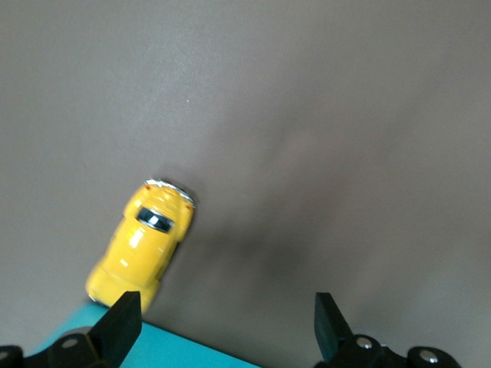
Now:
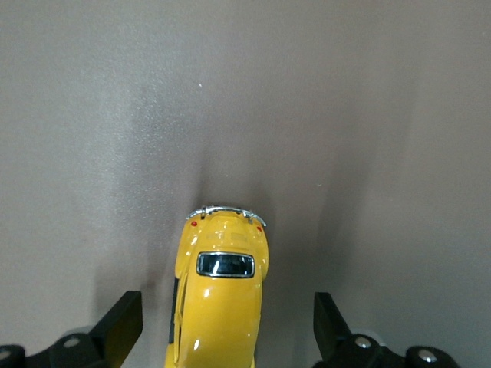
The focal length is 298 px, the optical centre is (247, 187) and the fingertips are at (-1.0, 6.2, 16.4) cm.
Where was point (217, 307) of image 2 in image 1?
[139, 243]
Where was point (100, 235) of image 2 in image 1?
[87, 171]
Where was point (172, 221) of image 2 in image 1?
[136, 180]
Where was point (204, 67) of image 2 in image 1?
[195, 90]
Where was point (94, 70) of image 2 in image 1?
[122, 67]
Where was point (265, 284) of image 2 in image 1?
[181, 244]
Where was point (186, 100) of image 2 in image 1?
[174, 107]
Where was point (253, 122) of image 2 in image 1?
[213, 137]
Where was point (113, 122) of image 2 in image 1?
[123, 104]
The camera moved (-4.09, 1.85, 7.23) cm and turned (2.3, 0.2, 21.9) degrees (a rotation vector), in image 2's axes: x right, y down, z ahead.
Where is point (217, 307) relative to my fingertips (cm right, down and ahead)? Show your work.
Same point in image 1: (139, 243)
Lens distortion: small
Without the rotation = (139, 243) rotated by (-2.3, -0.2, -21.9) degrees = (168, 292)
Shift in x = 168 - 217 = -49 px
Pixels from centre = 168 - 247 = -79 px
Depth = (focal length * move right - pixels from centre * move ahead) / shift = (298 * (-4.09) - (-79) * 7.23) / (-49) = (-1218.82 - (-571.17)) / (-49) = -647.65 / (-49) = 13.2 cm
Right of the camera = (x - centre x) * depth / focal length = (217 - 247) * 13.2 / 298 = -1.3 cm
Down from the camera = (y - centre y) * depth / focal length = (307 - 187) * 13.2 / 298 = 5.3 cm
Offset = (right, down, depth) - fingertips = (-1.3, 5.3, 13.2) - (-1.0, 6.2, 16.4) = (-0.3, -0.9, -3.2) cm
Between the fingers? maybe
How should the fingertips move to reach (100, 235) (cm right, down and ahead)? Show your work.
Same point in image 1: (87, 171)
Lens distortion: small
Without the rotation = (87, 171) rotated by (-2.3, -0.2, -21.9) degrees = (93, 244)
Shift in y = 244 - 235 = 9 px, too small to triangulate
Estimated depth: about 15.3 cm
Right of the camera = (x - centre x) * depth / focal length = (100 - 247) * 15.3 / 298 = -7.5 cm
Down from the camera = (y - centre y) * depth / focal length = (235 - 187) * 15.3 / 298 = 2.5 cm
Offset = (right, down, depth) - fingertips = (-7.5, 2.5, 15.3) - (-1.0, 6.2, 16.4) = (-6.5, -3.7, -1.1) cm
Between the fingers? no
